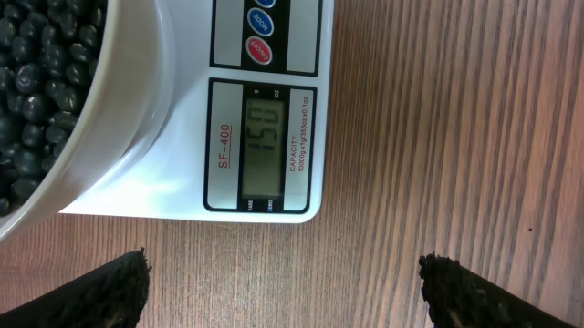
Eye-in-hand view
Along the gripper's forward direction, how far do the fingertips have left to the scale at (183, 173) in cm? Roughly is fine. Answer in JSON.
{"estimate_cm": 6}

Robot self-check: advance 4 centimetres in gripper direction; still short of the bowl at (129, 109)? Answer in JSON.
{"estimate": false}

To get my fingers lined up with the scale at (183, 173), which way and how far do I move sideways in cm? Roughly is fine. Answer in JSON. Count right as positive.
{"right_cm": -5}

how far sideways is the bowl at (129, 109) from the tool tip
I need it in cm. Roughly is fine. Answer in JSON. Use signs: + is right.
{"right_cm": -5}

